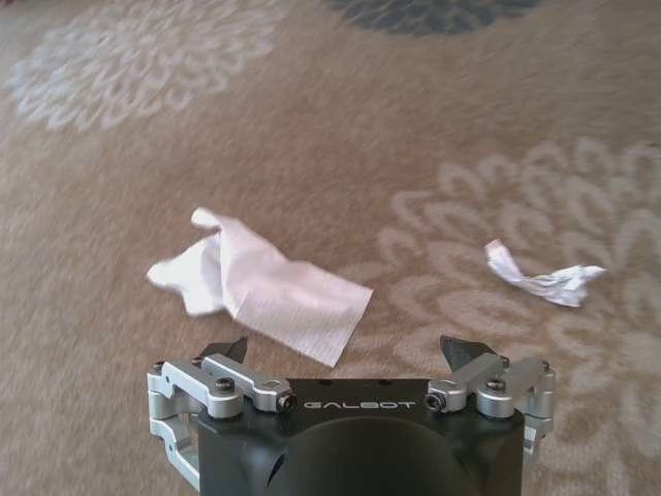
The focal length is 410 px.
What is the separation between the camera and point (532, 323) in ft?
1.003

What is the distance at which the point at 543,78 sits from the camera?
46.0 cm

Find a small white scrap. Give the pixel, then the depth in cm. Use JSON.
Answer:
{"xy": [543, 277], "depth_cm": 31.3}

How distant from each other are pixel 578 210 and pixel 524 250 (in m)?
0.068

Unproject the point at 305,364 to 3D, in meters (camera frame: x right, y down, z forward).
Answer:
(-0.015, 0.087, 0.313)

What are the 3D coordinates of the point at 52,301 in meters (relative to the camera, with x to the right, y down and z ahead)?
(-0.263, 0.048, 0.387)

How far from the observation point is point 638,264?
0.319 m

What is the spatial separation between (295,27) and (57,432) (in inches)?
23.24

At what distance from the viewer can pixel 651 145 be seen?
1.255 ft

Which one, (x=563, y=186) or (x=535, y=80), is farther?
(x=535, y=80)

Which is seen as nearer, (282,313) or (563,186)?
(282,313)

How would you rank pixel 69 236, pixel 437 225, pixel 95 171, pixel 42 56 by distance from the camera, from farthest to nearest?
pixel 42 56 → pixel 95 171 → pixel 69 236 → pixel 437 225

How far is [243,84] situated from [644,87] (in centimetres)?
47.0

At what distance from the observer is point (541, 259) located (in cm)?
33.4

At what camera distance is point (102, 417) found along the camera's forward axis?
0.314 metres

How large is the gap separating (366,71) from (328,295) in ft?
1.087

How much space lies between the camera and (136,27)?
69.7 cm

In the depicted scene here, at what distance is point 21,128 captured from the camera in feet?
1.867

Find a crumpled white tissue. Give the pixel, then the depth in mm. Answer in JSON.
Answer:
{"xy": [264, 284], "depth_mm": 326}
